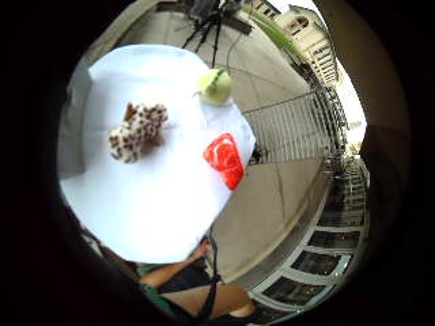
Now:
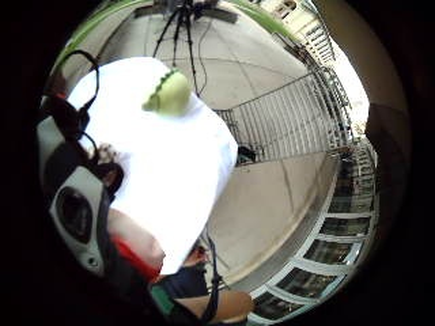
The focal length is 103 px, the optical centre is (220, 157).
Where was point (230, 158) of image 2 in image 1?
[248, 150]
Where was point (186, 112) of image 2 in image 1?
[222, 107]
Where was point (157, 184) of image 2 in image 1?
[193, 159]
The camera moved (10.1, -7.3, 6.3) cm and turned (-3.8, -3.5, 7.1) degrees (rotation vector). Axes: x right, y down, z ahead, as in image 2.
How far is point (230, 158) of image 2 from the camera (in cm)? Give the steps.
Match in image 1: (248, 150)
Lens distortion: small
With the camera's turn undone = (248, 150) rotated by (3.8, 3.5, -7.1) degrees = (254, 139)
Shift in x = 254 − 230 = 24 px
Pixels from centre = 254 − 220 = 34 px
Depth = (focal length × move right − pixels from centre × move ahead) / shift = (103 × 10.1 − 34 × 6.3) / 24 = (1040.3 − 214.2) / 24 = 826.1 / 24 = 34.4 cm
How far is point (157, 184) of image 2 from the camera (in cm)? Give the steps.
Match in image 1: (193, 159)
Lens distortion: too large to triangulate
Depth by eye ≈ 22.8 cm
